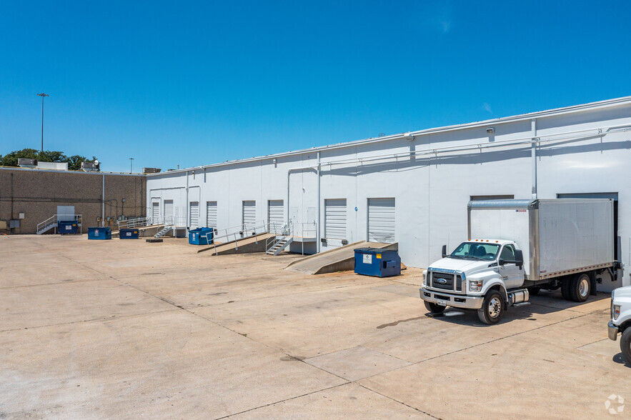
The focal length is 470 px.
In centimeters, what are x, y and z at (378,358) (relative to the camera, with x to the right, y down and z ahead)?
(108, 255, 802)

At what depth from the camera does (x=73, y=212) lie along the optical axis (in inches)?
1731

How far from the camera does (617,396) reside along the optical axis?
247 inches

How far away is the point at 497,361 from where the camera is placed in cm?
782

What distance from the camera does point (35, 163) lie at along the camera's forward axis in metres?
44.8

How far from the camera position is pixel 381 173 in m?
22.6

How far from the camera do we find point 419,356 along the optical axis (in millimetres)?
8148

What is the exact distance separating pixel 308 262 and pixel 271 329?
10.5m

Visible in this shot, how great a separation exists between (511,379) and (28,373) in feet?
24.1

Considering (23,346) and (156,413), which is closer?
(156,413)

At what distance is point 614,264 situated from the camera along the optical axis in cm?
1412

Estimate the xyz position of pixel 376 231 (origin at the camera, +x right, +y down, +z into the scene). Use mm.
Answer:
(2996, 1062, 22750)

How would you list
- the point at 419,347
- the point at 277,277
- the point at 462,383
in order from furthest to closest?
the point at 277,277 → the point at 419,347 → the point at 462,383

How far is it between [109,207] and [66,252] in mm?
20255

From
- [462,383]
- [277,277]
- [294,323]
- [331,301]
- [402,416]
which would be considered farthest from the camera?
[277,277]

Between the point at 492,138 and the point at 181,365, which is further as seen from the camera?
the point at 492,138

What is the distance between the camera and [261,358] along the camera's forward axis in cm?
800

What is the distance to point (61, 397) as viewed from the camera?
6246 millimetres

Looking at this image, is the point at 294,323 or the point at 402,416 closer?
the point at 402,416

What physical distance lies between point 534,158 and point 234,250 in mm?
16566

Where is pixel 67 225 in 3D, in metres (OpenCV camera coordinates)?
(-22.38, 1.39, 42.12)

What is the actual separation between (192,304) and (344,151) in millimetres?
14232

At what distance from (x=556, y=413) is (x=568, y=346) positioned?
3.42 metres
